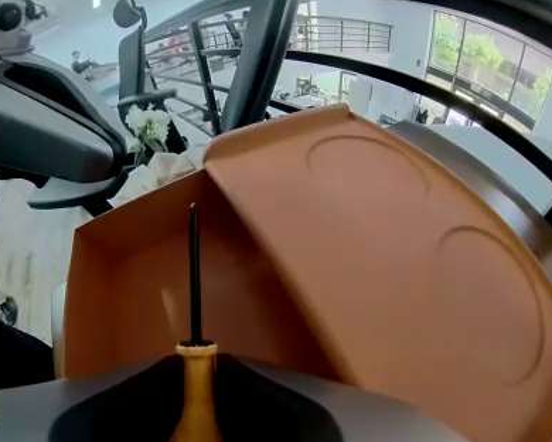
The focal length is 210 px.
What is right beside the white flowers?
An office chair
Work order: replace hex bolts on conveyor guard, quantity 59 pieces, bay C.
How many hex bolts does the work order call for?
59 pieces
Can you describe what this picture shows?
A gripper holds a screwdriver with a yellowish handle in front of an open orange-brown box, with office chairs, white flowers, railings and large windows in the background.
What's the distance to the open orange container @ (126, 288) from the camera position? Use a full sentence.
The open orange container @ (126, 288) appears at a camera distance of 13.7 centimetres.
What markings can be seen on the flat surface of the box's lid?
Curved, rounded outlines
